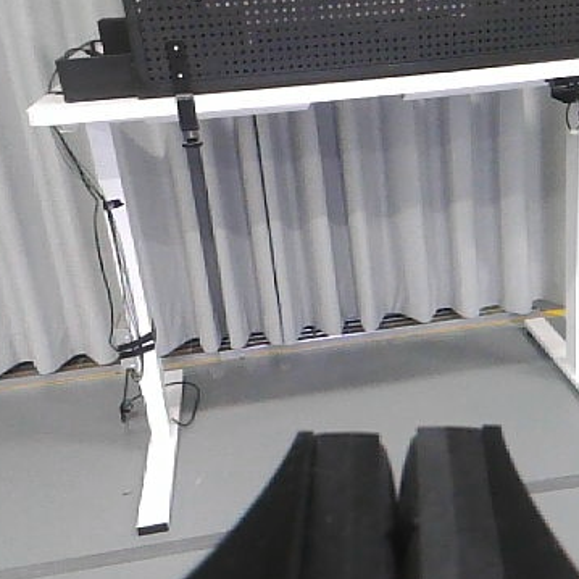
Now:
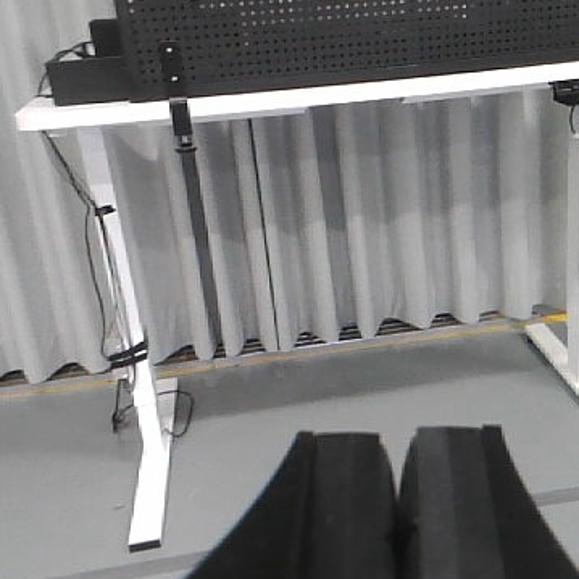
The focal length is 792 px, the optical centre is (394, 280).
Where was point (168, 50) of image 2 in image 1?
[175, 48]
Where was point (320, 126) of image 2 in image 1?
[322, 123]
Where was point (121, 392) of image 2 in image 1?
[129, 383]
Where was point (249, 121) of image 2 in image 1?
[253, 118]
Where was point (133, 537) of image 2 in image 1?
[141, 521]
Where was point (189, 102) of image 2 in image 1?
[195, 98]
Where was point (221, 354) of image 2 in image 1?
[227, 346]
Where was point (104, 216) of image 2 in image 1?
[112, 210]
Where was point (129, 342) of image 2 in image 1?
[137, 333]
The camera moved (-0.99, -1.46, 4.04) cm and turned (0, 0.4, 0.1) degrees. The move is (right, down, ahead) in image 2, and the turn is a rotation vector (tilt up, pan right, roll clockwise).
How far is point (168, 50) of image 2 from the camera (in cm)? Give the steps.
In image 1: (175, 48)
Lens distortion: small
Without the rotation = (175, 48) rotated by (0, -0.4, -0.1) degrees = (169, 48)
Parallax in y = 48 - 50 = -2 px, too small to triangulate
Estimated depth: about 129.5 cm
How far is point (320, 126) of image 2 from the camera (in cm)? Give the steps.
In image 1: (322, 123)
Lens distortion: small
Without the rotation = (322, 123) rotated by (0, -0.4, -0.1) degrees = (316, 123)
Parallax in x = 316 - 320 = -4 px, too small to triangulate
Estimated depth: about 207.4 cm
